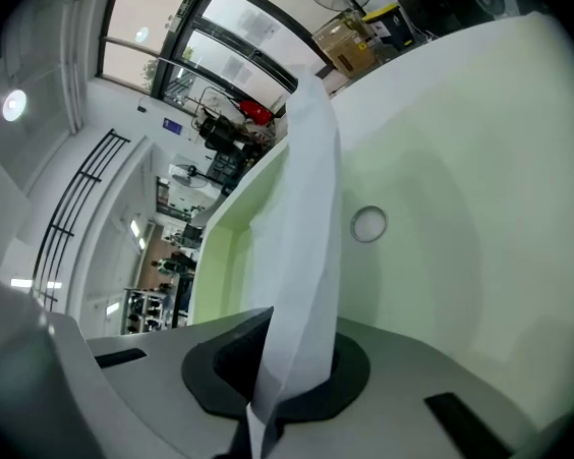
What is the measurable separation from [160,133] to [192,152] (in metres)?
0.929

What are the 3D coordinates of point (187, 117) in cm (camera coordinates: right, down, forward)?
(-214.6, -248.0, 257.0)

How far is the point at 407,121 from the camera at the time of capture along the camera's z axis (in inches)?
4.08

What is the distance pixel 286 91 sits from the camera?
2.318 metres

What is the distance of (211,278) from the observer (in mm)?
210

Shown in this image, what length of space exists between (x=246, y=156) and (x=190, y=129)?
1901mm

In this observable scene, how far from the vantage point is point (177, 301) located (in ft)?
3.650

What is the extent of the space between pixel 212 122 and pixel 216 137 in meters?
0.230

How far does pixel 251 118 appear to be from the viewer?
2448 mm

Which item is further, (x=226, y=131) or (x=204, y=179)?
(x=204, y=179)

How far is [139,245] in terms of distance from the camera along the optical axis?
4.520 m

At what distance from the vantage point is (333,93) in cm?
165.2

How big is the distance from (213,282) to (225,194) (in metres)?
1.280

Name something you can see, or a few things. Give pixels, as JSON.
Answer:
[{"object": "tray floor", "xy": [457, 270]}, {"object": "paper", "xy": [309, 228]}]

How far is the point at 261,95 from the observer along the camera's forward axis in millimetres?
2396

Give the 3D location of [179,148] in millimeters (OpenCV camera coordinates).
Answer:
(-2626, -2032, 3058)

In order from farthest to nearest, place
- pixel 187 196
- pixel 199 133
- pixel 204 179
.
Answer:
pixel 187 196 > pixel 204 179 > pixel 199 133
